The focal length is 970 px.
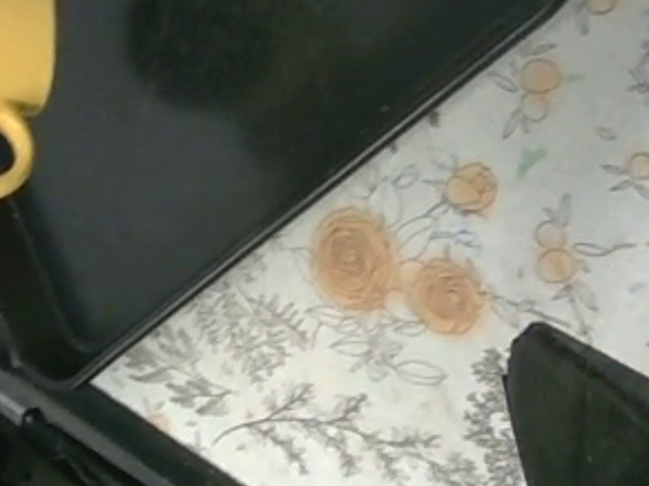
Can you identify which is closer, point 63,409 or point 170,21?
point 170,21

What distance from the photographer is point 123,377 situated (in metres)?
0.456

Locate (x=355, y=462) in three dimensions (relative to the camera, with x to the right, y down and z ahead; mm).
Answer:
(11, 85, 377)

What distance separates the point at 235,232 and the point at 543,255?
0.441 ft

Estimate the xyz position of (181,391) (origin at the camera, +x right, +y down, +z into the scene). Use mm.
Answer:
(-65, 67, 432)

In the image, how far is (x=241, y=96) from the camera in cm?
39.0

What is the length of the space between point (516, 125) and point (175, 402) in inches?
8.08

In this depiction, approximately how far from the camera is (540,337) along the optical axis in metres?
0.139

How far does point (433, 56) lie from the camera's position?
0.335 m

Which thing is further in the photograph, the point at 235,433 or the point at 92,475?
the point at 92,475

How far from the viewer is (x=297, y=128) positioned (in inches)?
14.75

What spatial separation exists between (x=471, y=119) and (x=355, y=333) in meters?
0.094

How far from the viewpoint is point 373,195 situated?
35.9cm

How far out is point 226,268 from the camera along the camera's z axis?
38.3cm

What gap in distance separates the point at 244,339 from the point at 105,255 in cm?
9.2

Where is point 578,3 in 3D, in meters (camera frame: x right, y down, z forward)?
(0.078, -0.074, 0.305)

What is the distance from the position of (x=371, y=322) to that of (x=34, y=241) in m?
0.207

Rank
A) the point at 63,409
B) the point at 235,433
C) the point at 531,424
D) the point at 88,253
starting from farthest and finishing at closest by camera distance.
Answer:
1. the point at 63,409
2. the point at 88,253
3. the point at 235,433
4. the point at 531,424

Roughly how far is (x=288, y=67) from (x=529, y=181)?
107mm

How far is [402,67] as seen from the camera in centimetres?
34.3

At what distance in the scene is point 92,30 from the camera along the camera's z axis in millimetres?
442

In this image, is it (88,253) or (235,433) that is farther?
(88,253)

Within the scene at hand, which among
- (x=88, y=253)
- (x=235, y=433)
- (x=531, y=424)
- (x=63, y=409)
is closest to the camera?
(x=531, y=424)
